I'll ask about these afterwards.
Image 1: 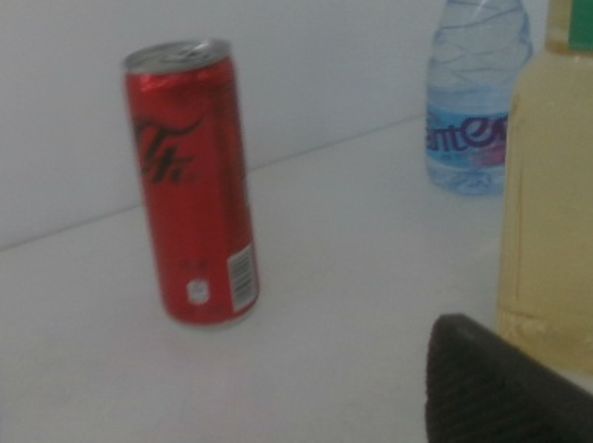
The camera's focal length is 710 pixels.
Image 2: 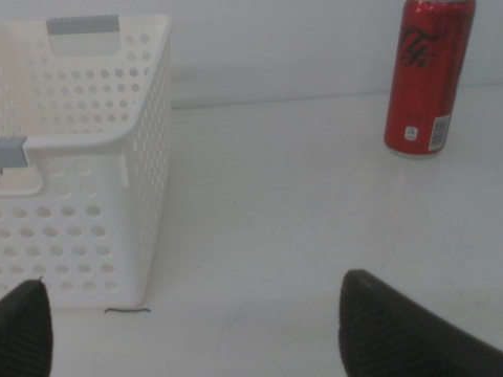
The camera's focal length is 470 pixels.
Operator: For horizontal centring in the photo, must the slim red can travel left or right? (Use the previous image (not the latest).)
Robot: right
